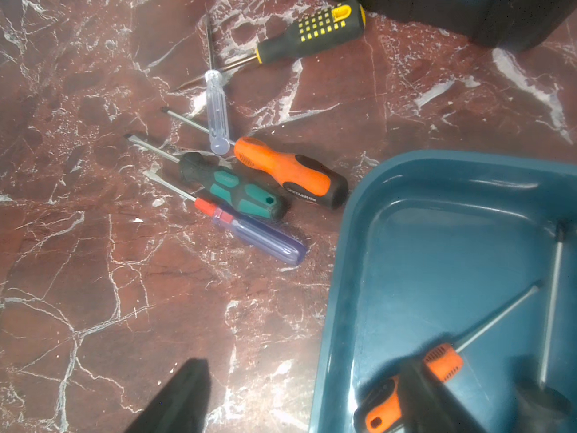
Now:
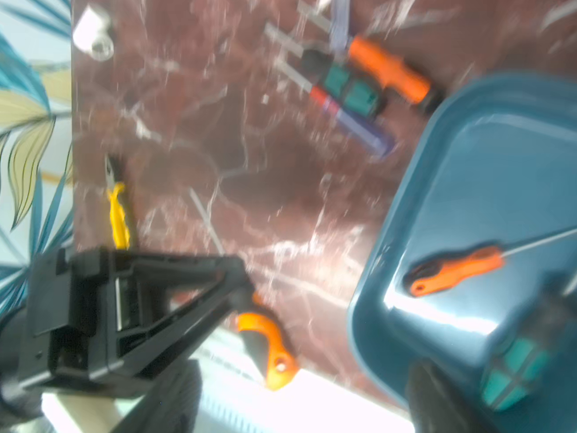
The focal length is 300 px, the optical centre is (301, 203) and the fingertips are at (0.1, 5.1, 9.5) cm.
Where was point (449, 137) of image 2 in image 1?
[364, 229]
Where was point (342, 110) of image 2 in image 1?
[238, 219]
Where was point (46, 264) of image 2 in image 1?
out of view
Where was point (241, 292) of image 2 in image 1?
out of view
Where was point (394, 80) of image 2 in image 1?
[290, 178]
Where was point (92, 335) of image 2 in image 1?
out of view
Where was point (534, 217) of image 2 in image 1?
[473, 297]
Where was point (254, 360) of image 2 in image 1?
out of view
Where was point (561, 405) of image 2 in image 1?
out of view
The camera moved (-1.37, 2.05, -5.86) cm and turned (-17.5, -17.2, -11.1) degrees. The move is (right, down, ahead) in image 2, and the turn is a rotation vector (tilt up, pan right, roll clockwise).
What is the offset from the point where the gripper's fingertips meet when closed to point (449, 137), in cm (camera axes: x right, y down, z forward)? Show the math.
Same point in image 1: (364, 229)
Lens distortion: small
Corrected for the turn = (364, 229) rotated by (17.5, 17.2, 11.1) degrees = (472, 157)
Disparity in x = 472 - 449 = 23 px
Pixels from centre = 472 - 301 = 171 px
Depth = (focal length * move right - pixels from centre * move ahead) / disparity = (300 * (-1.37) - 171 * (-5.86)) / 23 = (-411 - (-1002.06)) / 23 = 591.06 / 23 = 25.7 cm
Right of the camera ~ 12.6 cm
Down from the camera ~ -5.2 cm
From the fingertips = (right, down, depth) - fingertips = (12.6, -5.2, 25.7) - (0.1, 5.1, 9.5) = (12.5, -10.3, 16.2) cm
Between the fingers? no
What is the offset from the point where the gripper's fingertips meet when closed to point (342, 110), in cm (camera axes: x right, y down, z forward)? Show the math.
Same point in image 1: (238, 219)
Lens distortion: small, but non-square pixels can throw off triangulation
Depth ~ 30.3 cm
Right of the camera ~ 4.1 cm
Down from the camera ~ -8.7 cm
From the fingertips = (right, down, depth) - fingertips = (4.1, -8.7, 30.3) - (0.1, 5.1, 9.5) = (4.0, -13.8, 20.8) cm
Between the fingers? no
